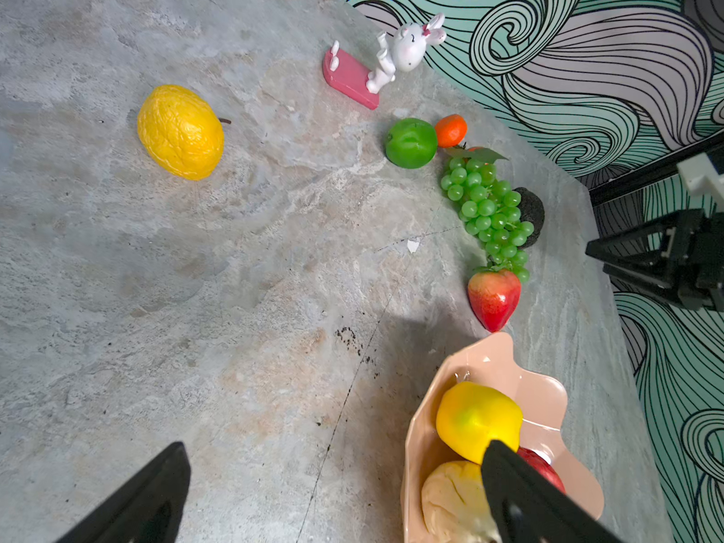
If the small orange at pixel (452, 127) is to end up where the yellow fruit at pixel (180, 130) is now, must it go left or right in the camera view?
left

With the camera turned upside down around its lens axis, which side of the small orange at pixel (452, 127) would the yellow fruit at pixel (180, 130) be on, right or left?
right

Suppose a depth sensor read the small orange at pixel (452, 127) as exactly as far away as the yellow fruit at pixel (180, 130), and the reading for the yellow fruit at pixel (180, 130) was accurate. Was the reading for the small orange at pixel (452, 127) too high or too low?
too low

